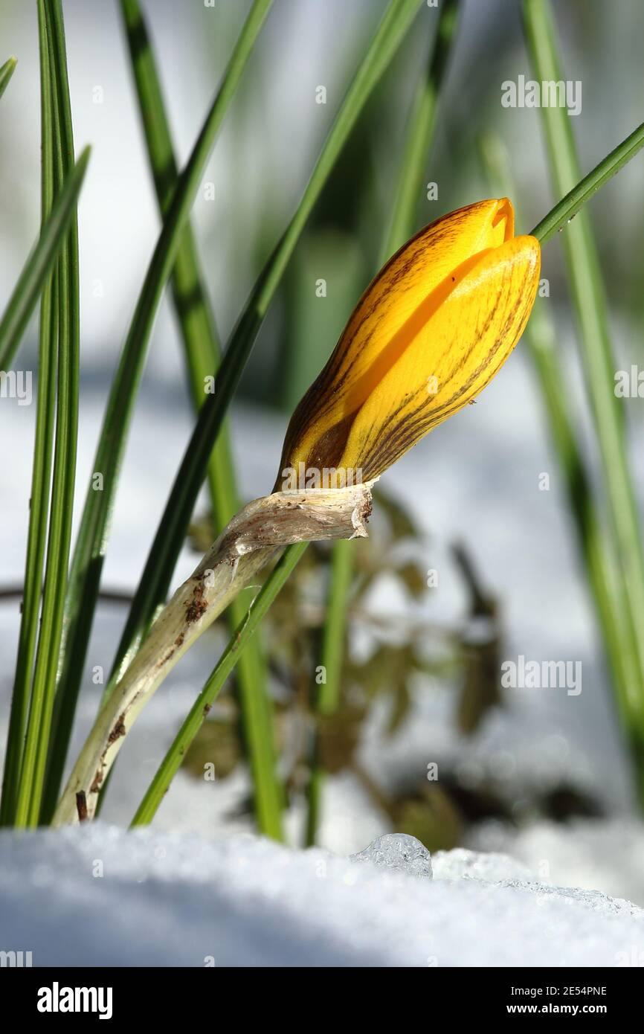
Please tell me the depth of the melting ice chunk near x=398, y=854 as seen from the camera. 6.3 in
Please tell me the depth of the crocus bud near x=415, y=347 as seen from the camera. 5.0 in
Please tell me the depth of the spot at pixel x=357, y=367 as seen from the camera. 5.1 in
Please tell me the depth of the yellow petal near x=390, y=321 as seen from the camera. 5.0 in
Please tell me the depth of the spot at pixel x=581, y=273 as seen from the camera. 8.9 in
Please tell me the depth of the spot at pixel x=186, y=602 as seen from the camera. 5.4 in
